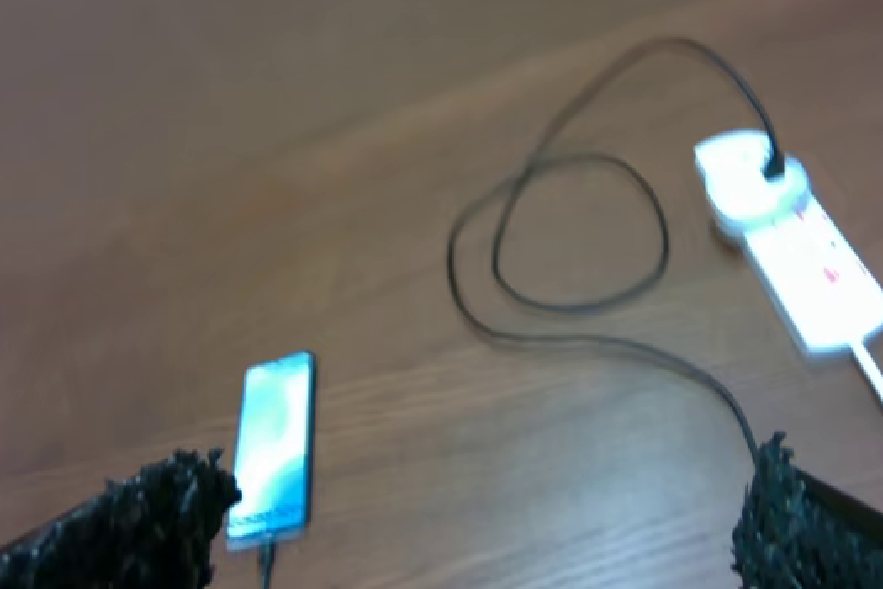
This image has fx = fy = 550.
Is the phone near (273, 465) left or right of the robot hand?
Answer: Left
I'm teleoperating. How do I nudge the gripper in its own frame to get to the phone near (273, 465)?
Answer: 7.3 in to the left, then 10.5 in down, then 11.4 in forward
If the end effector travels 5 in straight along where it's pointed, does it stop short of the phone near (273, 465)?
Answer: Yep
